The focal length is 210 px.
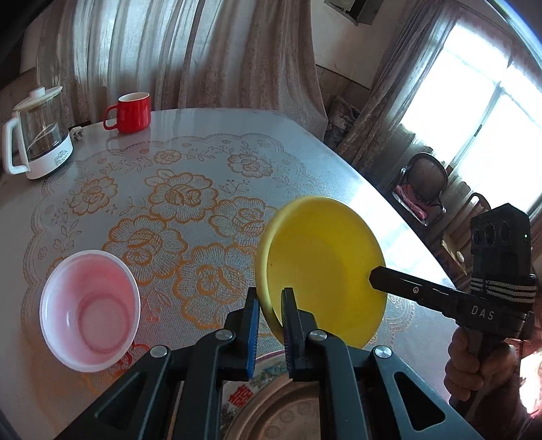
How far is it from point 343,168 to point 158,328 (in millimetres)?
563

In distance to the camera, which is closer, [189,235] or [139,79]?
[189,235]

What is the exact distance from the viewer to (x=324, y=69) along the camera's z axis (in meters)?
1.918

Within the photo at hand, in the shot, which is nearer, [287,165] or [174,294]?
[174,294]

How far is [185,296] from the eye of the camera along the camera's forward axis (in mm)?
206

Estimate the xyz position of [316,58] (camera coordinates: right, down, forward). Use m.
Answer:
(0.484, -1.757, 1.767)

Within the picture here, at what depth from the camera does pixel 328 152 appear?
604mm

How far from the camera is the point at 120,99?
339 millimetres

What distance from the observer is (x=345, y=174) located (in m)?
0.537

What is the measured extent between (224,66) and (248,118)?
1.061 meters

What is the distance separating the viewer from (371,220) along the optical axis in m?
0.424

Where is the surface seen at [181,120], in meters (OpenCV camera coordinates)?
(-0.235, -0.268, 0.485)

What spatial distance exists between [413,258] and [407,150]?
2.026 meters

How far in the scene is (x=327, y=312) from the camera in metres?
0.154

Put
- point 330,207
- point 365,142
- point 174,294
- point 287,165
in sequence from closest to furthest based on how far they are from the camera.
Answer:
point 330,207 → point 174,294 → point 287,165 → point 365,142

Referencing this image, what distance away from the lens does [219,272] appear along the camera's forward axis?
0.240 meters

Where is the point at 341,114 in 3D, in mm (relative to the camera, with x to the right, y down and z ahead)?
(833, -1281, 2216)

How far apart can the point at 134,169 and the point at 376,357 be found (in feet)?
1.335

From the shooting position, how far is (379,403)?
41 mm

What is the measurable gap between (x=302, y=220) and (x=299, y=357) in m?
0.110

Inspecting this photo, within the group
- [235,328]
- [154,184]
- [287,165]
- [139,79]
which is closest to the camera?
[235,328]

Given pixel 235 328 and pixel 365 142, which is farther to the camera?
pixel 365 142

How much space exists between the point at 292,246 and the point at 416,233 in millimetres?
1887
